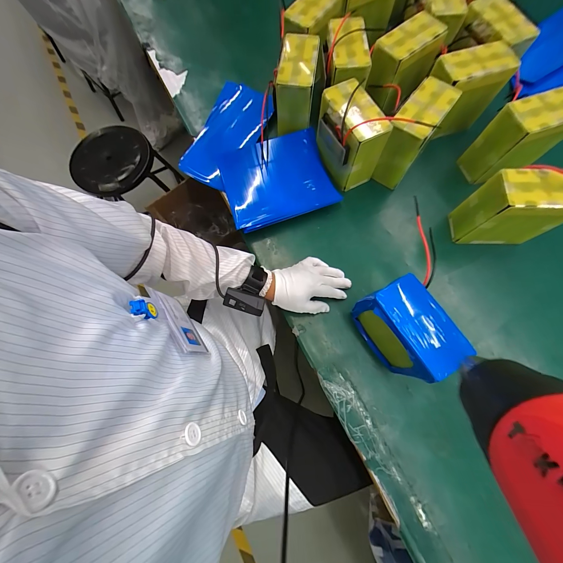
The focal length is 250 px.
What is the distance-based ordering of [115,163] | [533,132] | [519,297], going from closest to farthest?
[533,132] → [519,297] → [115,163]

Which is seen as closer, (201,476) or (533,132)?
(201,476)

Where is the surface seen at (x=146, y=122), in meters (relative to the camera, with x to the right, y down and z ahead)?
(-0.749, -0.881, 1.391)

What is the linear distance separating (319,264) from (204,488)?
0.39m

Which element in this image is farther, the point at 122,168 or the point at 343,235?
the point at 122,168

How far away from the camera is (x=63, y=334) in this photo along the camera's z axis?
0.580 feet

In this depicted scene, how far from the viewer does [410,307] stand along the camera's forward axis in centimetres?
36.7

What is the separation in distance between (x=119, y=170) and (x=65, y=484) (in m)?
1.17

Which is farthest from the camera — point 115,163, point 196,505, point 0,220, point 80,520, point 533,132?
point 115,163

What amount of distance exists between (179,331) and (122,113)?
1.77 meters

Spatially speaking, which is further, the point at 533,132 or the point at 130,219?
the point at 533,132

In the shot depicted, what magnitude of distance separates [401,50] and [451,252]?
1.386 feet

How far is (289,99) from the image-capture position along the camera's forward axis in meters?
0.50

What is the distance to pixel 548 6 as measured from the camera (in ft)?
3.04

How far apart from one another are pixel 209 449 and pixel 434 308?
34.1cm

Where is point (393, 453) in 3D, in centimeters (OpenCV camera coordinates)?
(19.4, 30.0, 43.8)

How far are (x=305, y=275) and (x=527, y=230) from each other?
1.417ft

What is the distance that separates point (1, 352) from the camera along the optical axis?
0.15m

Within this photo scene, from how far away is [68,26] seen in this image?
43.28 inches

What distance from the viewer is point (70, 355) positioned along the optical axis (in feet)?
0.57

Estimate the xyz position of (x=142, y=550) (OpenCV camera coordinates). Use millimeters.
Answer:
(-96, 187, 175)

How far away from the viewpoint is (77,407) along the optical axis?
0.16 meters

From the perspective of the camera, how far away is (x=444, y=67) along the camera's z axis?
493 millimetres
